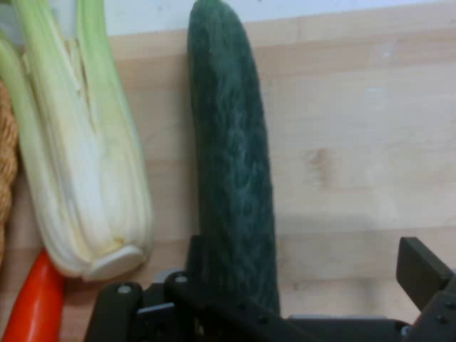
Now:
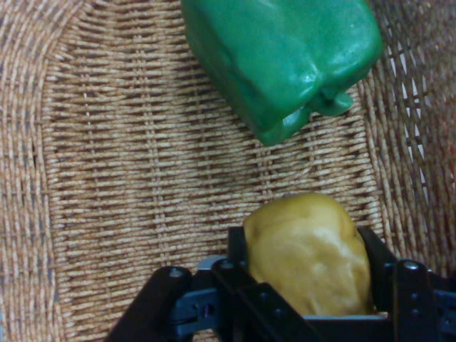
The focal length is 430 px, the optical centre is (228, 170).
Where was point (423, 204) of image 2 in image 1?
out of view
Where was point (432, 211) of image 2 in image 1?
out of view
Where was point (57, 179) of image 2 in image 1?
out of view
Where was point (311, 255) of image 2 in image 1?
out of view
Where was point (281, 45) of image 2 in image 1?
out of view
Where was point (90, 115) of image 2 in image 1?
out of view
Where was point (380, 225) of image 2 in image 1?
out of view
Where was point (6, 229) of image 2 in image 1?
out of view
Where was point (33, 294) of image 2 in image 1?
out of view
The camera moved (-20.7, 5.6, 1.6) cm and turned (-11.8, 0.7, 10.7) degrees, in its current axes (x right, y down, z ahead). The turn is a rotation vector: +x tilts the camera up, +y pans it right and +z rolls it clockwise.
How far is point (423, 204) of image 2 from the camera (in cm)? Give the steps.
Match in image 1: out of view, so can't triangulate
Depth by eye ≈ 19.7 cm
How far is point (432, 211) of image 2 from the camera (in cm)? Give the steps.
Match in image 1: out of view, so can't triangulate
Depth by eye ≈ 19.4 cm
